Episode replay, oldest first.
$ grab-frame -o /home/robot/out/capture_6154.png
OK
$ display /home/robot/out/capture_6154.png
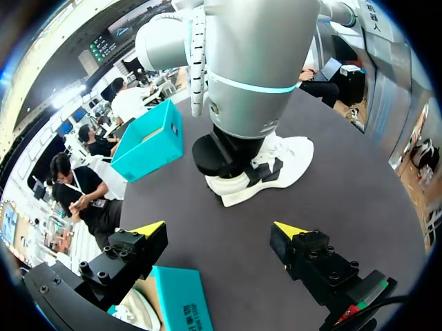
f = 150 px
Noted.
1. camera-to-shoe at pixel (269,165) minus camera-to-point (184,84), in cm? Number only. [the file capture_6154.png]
-217.4
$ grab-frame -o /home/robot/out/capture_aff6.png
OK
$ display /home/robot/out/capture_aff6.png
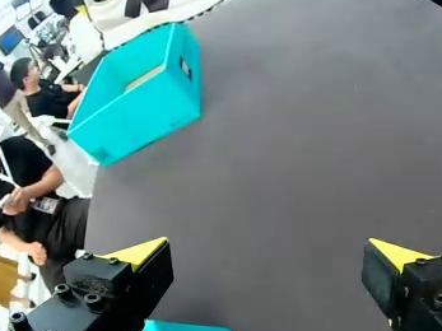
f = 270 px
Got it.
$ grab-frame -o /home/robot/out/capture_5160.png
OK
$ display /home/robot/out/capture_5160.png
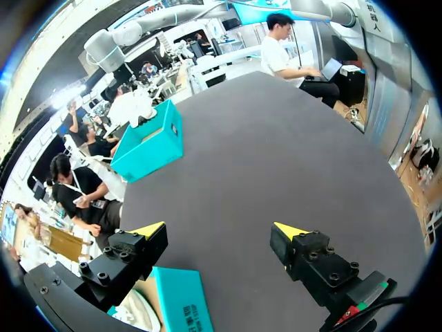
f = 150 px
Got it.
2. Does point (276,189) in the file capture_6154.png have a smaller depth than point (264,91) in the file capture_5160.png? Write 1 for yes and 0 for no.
1
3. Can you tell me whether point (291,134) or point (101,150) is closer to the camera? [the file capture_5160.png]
point (291,134)
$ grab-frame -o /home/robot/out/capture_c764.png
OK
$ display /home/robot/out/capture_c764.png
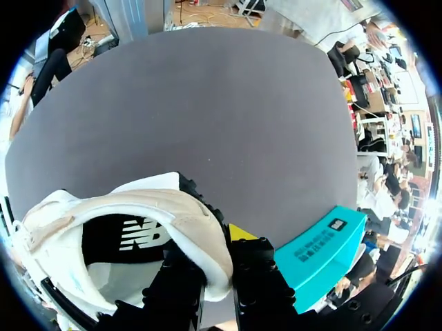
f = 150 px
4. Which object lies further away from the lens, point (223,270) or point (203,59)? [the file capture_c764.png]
point (203,59)
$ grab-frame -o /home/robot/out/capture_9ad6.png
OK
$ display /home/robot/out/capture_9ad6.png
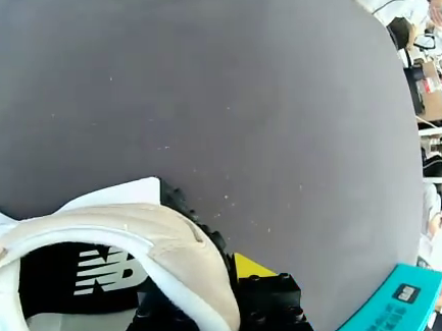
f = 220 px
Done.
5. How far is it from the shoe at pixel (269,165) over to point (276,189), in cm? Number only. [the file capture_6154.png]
8.2
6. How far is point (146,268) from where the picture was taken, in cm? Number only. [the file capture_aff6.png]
9.7
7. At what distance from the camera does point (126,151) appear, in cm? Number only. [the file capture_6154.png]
62.5
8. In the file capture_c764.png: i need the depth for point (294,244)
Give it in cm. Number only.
33.1
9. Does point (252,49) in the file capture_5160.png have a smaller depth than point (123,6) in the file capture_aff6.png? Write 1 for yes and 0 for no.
0
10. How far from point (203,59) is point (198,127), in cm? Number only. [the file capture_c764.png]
16.7
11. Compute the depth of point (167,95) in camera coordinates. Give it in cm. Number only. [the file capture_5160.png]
224.3
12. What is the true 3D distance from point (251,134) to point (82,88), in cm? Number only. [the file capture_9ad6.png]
15.1
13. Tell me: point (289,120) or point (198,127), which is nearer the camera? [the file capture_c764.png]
point (198,127)
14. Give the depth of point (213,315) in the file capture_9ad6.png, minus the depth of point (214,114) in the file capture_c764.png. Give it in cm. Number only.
-21.1
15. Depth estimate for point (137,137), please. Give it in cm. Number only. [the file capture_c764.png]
24.0
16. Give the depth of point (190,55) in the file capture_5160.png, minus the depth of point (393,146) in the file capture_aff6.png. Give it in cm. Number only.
228.3
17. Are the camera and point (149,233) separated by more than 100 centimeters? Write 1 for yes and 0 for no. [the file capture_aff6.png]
0
